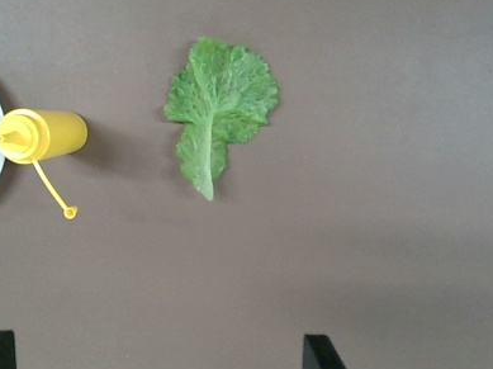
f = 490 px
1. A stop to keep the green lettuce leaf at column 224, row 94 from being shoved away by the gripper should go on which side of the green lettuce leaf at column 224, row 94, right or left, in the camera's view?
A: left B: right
B
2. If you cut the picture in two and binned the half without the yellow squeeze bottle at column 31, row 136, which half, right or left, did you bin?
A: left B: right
B
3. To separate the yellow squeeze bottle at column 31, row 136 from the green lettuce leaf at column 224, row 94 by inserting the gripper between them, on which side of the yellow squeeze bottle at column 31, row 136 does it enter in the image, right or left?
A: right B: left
A
